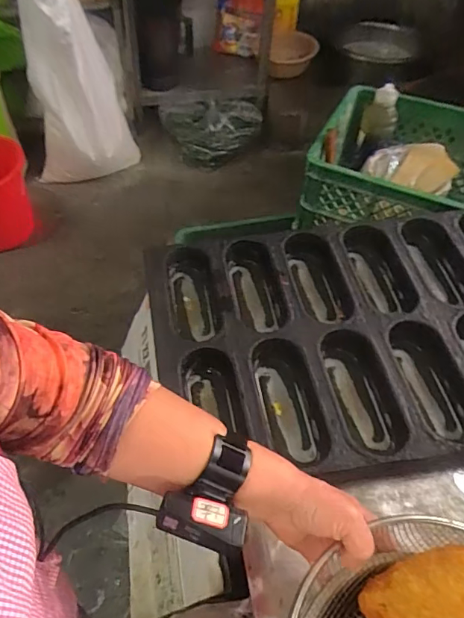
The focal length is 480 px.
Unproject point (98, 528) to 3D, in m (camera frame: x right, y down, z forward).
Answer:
(-0.345, 0.570, 1.182)

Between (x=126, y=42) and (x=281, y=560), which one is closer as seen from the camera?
(x=281, y=560)

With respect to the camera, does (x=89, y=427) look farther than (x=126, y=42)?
No

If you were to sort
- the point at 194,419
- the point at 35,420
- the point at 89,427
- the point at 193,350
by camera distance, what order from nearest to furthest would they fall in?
1. the point at 35,420
2. the point at 89,427
3. the point at 194,419
4. the point at 193,350

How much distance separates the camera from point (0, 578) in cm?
24.8

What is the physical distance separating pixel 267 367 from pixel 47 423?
38.8 cm

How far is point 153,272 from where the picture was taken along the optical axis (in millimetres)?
739

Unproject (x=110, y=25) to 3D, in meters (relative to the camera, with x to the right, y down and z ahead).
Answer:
(-0.421, -0.969, 1.727)

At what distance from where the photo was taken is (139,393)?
0.369m

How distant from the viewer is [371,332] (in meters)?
0.688

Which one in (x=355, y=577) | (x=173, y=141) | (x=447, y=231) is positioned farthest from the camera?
(x=173, y=141)

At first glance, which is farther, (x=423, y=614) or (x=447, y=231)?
(x=447, y=231)

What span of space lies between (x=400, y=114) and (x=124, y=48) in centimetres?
115.4

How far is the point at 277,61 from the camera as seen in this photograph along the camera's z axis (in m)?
2.172

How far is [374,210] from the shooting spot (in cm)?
99.7

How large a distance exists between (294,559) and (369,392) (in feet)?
0.807

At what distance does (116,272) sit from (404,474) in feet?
4.770

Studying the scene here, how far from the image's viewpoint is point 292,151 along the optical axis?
212.2 centimetres

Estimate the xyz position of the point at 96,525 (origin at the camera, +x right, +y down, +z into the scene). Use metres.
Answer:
(-0.351, 0.564, 1.182)

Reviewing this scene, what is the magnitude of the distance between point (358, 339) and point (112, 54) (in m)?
1.613

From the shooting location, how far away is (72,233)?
188.5 centimetres

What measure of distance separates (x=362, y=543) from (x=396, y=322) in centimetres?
37.5

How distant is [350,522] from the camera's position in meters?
0.387
